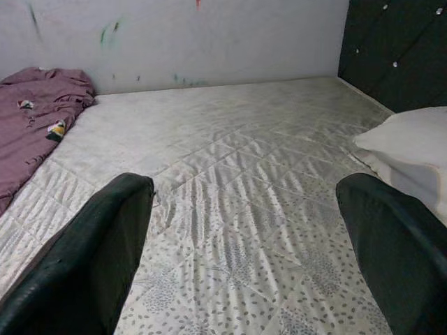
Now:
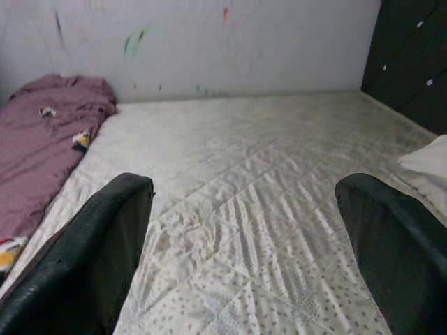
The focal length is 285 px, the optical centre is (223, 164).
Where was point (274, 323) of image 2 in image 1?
[208, 287]
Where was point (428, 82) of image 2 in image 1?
[393, 64]
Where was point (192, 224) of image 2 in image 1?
hidden
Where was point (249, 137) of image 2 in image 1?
[219, 123]
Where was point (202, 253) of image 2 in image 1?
[155, 229]
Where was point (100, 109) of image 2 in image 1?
[77, 100]
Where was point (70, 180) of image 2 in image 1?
[42, 167]
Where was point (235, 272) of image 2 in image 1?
[181, 244]
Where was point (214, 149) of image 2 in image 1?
[182, 134]
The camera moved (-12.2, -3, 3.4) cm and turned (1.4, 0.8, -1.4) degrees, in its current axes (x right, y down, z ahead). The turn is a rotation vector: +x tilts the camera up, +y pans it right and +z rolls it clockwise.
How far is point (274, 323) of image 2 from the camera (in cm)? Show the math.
Match in image 1: (208, 287)
Lens distortion: small
Without the rotation = (208, 287) rotated by (-1.4, -0.8, 1.4) degrees = (201, 295)
Disparity in x = 201 - 274 = -73 px
Pixels from centre = 201 - 223 = -22 px
Depth = (focal length * move right - pixels from centre * move ahead) / disparity = (285 * (-12.2) - (-22) * 3.4) / (-73) = (-3477 - (-74.8)) / (-73) = -3402.2 / (-73) = 46.6 cm
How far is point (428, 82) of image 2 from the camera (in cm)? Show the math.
Match in image 1: (393, 64)
Lens distortion: small
Without the rotation = (393, 64) rotated by (-1.4, -0.8, 1.4) degrees = (389, 77)
Disparity in x = 389 - 428 = -39 px
Pixels from centre = 389 - 223 = 166 px
Depth = (focal length * move right - pixels from centre * move ahead) / disparity = (285 * (-12.2) - 166 * 3.4) / (-39) = (-3477 - 564.4) / (-39) = -4041.4 / (-39) = 103.6 cm
